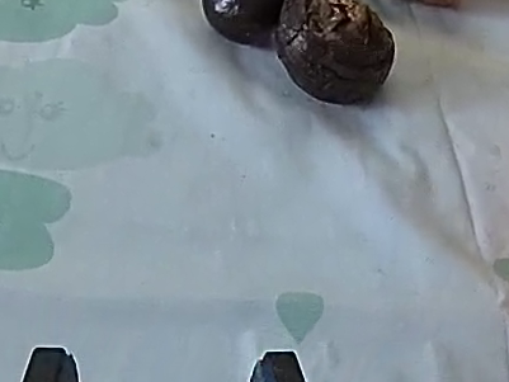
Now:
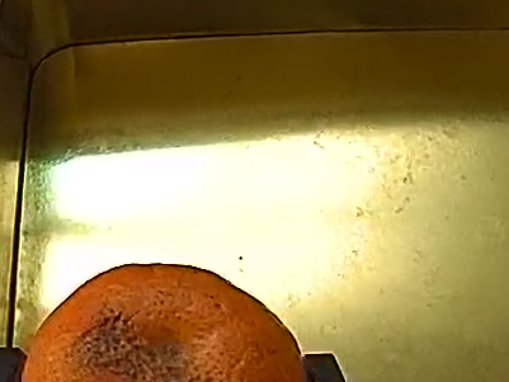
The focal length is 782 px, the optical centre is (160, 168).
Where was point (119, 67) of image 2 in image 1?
out of view
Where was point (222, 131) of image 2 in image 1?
out of view
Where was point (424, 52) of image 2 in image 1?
out of view
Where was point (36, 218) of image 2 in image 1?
out of view
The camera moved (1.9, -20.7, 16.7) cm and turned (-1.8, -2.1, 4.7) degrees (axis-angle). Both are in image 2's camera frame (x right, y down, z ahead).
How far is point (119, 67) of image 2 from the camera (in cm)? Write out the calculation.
Same point in image 1: out of view, so can't triangulate
Estimated depth ≈ 22.8 cm
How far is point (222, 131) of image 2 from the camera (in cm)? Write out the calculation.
Same point in image 1: out of view, so can't triangulate
Estimated depth ≈ 21.3 cm
